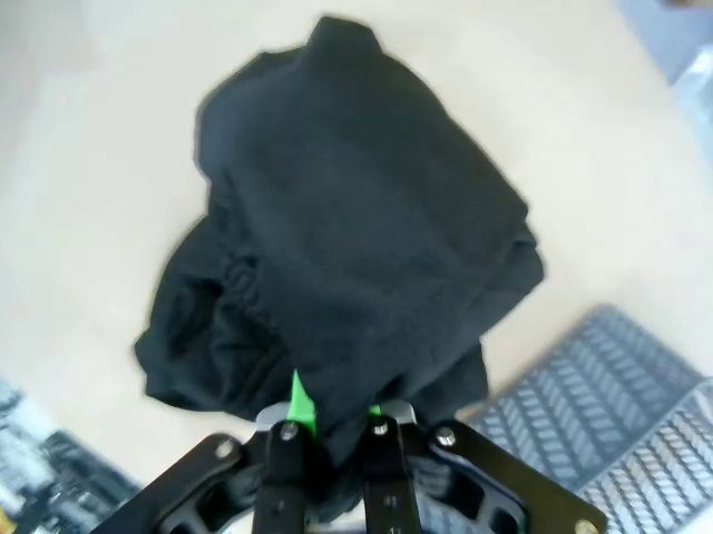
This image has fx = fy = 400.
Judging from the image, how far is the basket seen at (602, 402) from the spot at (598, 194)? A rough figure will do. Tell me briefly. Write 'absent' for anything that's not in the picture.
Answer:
5 inches or so.
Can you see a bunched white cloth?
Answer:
No
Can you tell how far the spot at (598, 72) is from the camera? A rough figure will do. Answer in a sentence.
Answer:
The spot at (598, 72) sits about 8 inches away.
